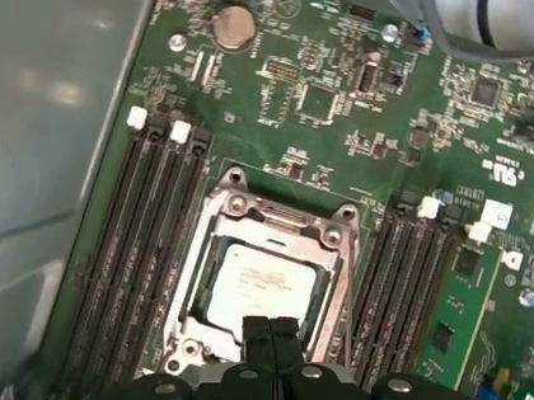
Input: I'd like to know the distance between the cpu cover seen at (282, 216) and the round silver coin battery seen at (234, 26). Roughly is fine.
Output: About 4 in
